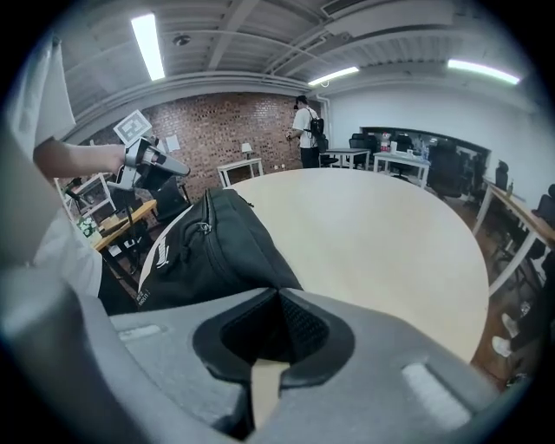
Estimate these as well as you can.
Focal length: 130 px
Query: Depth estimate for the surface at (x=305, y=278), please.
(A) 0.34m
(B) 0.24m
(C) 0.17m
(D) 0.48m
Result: C
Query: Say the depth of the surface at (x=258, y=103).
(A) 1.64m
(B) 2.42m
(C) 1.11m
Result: B
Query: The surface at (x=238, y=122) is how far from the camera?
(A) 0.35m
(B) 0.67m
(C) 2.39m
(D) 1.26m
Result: C
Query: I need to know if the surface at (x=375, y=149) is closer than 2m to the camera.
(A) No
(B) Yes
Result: A
